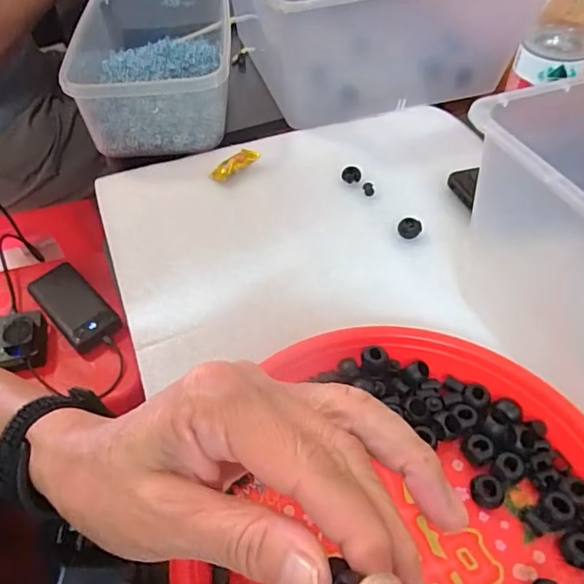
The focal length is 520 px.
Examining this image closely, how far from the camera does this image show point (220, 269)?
0.43 meters

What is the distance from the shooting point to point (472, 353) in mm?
345

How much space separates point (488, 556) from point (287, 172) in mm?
349

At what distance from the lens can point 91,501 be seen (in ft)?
0.57

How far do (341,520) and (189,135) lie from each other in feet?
1.47

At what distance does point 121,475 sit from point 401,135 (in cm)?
46.3

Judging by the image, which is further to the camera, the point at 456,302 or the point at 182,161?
the point at 182,161

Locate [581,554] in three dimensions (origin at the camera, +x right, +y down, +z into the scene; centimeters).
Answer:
(14.7, 13.4, 28.5)

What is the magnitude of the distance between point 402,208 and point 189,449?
0.34 meters

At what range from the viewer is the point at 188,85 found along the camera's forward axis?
1.498 ft

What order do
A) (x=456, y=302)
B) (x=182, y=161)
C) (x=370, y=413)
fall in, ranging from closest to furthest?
(x=370, y=413) → (x=456, y=302) → (x=182, y=161)

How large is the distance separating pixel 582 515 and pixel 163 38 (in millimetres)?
624

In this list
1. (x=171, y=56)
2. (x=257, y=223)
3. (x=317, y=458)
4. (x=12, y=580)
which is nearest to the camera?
(x=317, y=458)

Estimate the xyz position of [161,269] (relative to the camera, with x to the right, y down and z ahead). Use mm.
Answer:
(-109, -19, 422)

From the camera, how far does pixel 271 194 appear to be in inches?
19.11

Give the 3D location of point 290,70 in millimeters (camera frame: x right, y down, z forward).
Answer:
(-2, -292, 670)

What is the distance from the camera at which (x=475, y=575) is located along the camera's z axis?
11.20 inches

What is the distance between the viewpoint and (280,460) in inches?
6.18

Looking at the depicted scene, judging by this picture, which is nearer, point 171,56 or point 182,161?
point 182,161

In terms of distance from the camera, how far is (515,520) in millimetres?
302

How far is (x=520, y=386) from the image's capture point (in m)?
0.33

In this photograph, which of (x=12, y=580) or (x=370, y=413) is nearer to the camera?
(x=370, y=413)

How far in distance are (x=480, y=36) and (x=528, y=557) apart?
543 mm
